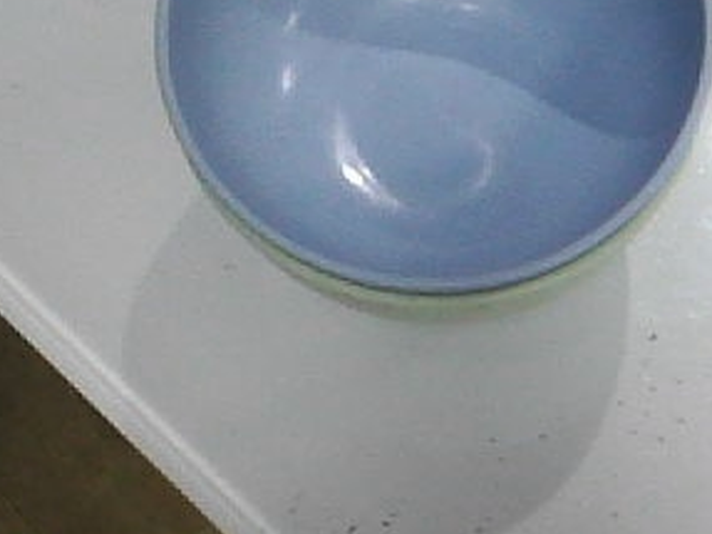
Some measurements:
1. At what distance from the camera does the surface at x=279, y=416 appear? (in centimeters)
34 centimetres
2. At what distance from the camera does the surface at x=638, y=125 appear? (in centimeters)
31 centimetres
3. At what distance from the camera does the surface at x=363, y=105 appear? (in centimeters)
35 centimetres
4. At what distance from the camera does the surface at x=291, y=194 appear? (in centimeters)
33 centimetres
